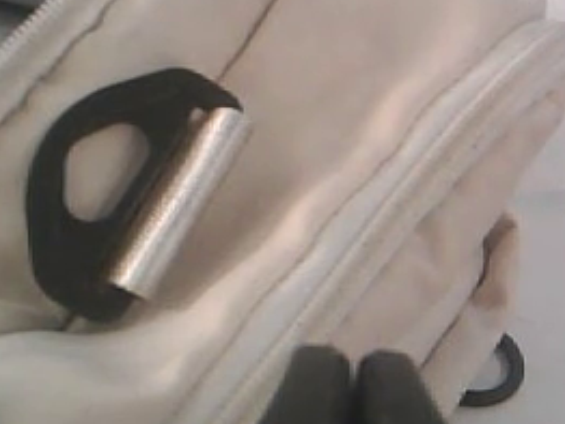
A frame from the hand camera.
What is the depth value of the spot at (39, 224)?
0.188 meters
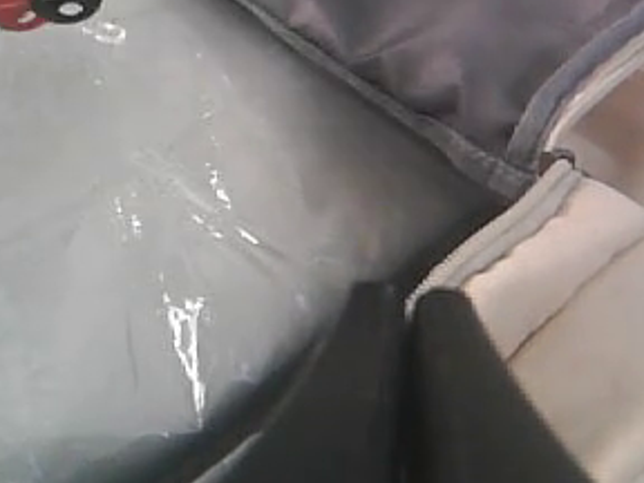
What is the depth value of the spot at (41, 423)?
0.345 meters
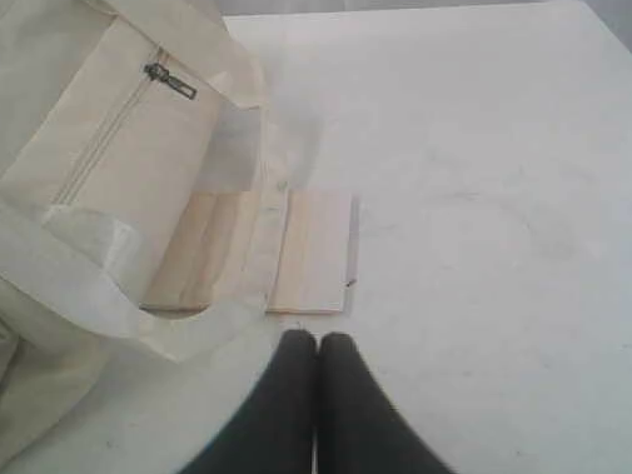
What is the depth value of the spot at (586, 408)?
0.279 meters
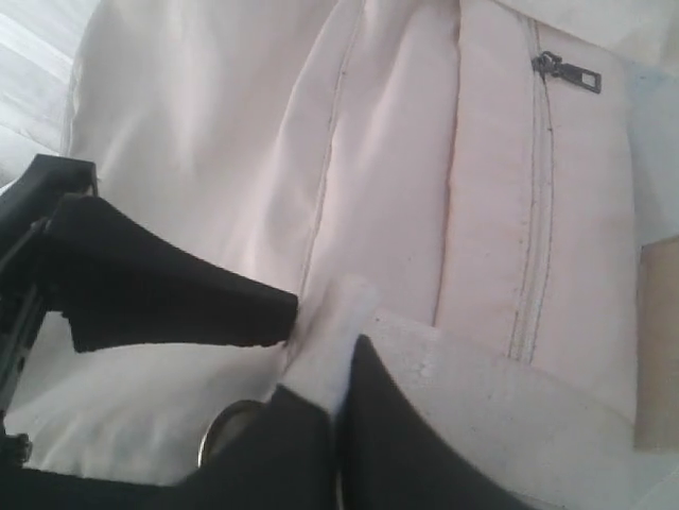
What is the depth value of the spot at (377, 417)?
0.081 meters
